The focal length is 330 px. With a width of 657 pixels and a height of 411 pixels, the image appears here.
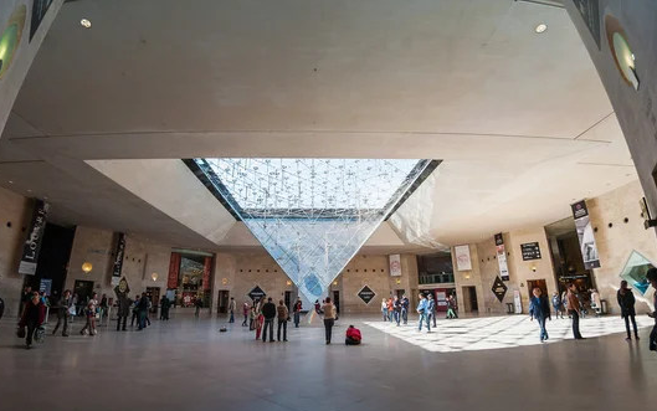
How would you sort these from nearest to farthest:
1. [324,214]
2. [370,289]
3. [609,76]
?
[609,76] < [324,214] < [370,289]

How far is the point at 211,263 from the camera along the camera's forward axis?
3266 centimetres

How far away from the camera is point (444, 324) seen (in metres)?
16.8

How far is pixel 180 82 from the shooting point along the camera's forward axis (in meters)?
6.76

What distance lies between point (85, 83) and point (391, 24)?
20.4ft

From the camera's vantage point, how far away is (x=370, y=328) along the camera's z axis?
51.7 feet

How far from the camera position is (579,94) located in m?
7.62

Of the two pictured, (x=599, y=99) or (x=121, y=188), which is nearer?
(x=599, y=99)

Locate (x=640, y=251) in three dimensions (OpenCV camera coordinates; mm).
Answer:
(15054, 2248, 16623)

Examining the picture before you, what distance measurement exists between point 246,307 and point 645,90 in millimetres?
17849

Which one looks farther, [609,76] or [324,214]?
[324,214]

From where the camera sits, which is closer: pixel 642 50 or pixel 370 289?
pixel 642 50

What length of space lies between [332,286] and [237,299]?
9942 millimetres

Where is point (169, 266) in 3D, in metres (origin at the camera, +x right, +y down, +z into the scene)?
(-14.54, 5.57, 29.47)

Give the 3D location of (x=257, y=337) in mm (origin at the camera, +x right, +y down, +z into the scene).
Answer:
(-2380, 4397, 10842)

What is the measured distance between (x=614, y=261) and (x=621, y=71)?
777 inches

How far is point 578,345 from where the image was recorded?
8.39 meters

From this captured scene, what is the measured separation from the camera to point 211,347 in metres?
9.07

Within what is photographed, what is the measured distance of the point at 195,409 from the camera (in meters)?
3.72

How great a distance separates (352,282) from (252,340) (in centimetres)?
2526

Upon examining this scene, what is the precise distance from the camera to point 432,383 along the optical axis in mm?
4961

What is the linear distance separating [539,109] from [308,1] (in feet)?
20.5

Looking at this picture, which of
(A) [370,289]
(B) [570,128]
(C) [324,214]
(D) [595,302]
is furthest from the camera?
(A) [370,289]
